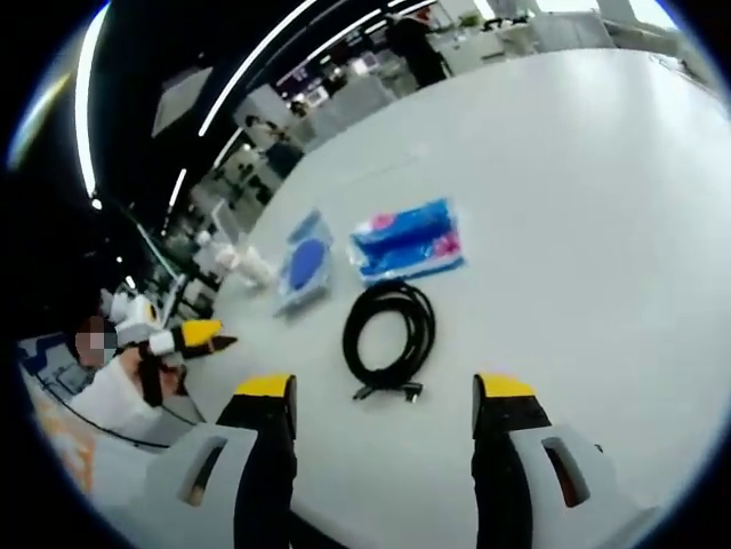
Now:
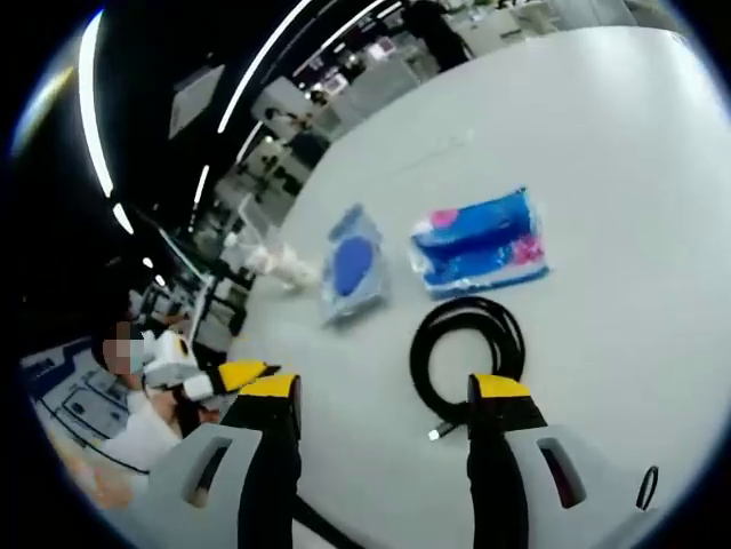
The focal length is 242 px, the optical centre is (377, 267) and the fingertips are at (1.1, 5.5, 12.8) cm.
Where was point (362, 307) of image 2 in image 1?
[309, 297]
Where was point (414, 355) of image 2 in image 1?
[346, 333]
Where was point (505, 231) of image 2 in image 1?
[429, 229]
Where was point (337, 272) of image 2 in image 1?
[293, 270]
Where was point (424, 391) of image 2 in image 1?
[352, 363]
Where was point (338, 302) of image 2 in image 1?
[291, 294]
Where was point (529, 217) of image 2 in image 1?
[448, 218]
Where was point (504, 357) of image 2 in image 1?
[416, 331]
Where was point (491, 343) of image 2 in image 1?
[408, 321]
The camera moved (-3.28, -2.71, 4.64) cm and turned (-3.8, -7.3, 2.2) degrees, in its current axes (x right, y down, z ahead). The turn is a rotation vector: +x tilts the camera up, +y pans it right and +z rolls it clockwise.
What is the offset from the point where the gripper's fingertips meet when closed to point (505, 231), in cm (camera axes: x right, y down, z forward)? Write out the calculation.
Match in image 1: (429, 229)
Lens distortion: too large to triangulate
Depth ≈ 19.9 cm
Right of the camera ≈ 11.8 cm
Down from the camera ≈ -3.3 cm
Offset = (right, down, depth) − fingertips = (11.8, -3.3, 19.9) − (1.1, 5.5, 12.8) = (10.7, -8.8, 7.1) cm
Between the fingers? no
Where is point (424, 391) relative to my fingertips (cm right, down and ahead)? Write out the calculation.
Match in image 1: (352, 363)
Lens distortion: too large to triangulate
Depth ≈ 18.5 cm
Right of the camera ≈ 4.0 cm
Down from the camera ≈ 10.6 cm
Offset = (right, down, depth) − fingertips = (4.0, 10.6, 18.5) − (1.1, 5.5, 12.8) = (2.9, 5.1, 5.7) cm
Between the fingers? no
